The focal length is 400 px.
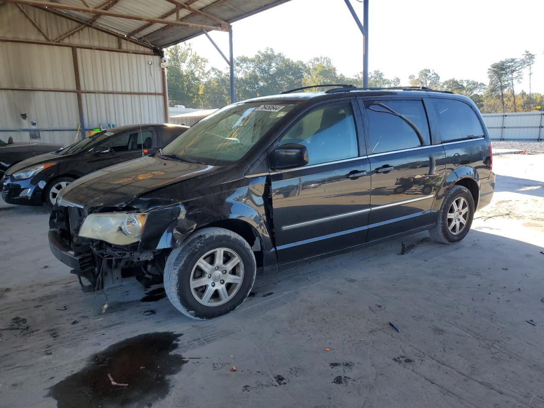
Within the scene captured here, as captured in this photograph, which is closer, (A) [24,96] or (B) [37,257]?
(B) [37,257]

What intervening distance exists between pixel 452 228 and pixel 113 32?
15512 millimetres

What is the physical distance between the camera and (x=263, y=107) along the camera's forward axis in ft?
12.9

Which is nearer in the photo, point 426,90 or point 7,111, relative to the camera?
point 426,90

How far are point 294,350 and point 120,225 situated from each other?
156cm

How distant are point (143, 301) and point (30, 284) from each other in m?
1.31

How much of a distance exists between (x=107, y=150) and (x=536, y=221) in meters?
7.22

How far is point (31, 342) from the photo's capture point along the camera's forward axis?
2973 mm

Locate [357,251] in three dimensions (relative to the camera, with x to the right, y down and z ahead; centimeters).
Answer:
(105, 58, 489)

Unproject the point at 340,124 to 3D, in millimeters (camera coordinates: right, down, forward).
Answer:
(652, -753, 3777)

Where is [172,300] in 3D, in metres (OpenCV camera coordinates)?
(-0.77, 0.75, 3.11)

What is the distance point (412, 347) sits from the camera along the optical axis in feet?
9.41

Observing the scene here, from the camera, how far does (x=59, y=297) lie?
371 cm

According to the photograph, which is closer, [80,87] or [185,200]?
[185,200]

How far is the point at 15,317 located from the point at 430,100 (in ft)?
15.4

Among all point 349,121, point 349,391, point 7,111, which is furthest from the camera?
point 7,111

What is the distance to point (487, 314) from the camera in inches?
131

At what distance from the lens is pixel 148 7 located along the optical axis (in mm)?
12461

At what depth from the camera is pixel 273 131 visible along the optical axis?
3.44 meters

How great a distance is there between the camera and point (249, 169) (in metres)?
3.27

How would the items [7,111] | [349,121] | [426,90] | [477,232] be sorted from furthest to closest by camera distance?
[7,111], [477,232], [426,90], [349,121]

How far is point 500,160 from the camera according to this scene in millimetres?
14383

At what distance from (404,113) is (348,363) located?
9.07 feet
